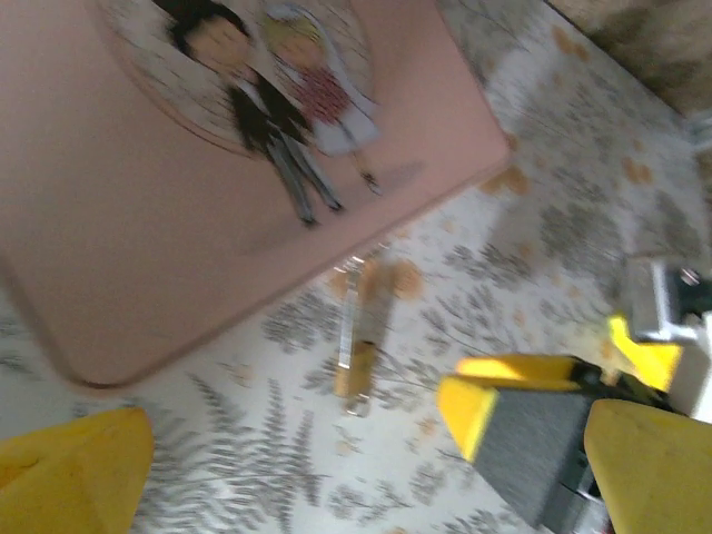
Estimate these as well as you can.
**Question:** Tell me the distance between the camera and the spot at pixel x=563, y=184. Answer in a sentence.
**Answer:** It's roughly 0.442 m from the lens.

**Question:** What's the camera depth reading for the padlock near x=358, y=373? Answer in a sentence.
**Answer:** It's 0.264 m away.

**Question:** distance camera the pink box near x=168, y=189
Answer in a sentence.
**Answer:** It's 0.144 m away.

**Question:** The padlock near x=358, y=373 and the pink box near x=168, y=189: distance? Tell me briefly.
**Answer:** About 0.163 m.

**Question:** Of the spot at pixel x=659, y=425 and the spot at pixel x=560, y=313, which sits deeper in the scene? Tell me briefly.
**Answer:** Probably the spot at pixel x=560, y=313.

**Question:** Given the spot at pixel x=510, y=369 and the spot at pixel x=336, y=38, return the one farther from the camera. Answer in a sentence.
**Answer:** I'd go with the spot at pixel x=510, y=369.

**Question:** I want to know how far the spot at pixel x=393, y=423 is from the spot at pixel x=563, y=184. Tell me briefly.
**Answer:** roughly 0.314 m

